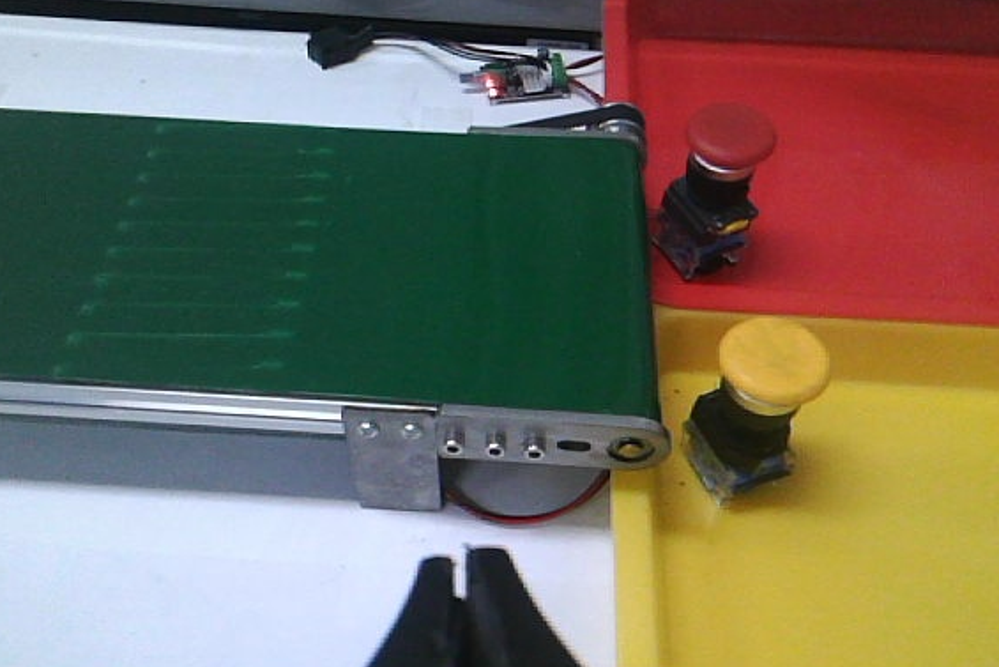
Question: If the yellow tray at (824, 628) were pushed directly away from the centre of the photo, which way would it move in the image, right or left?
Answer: right

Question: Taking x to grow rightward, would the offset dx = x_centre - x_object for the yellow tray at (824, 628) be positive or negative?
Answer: negative

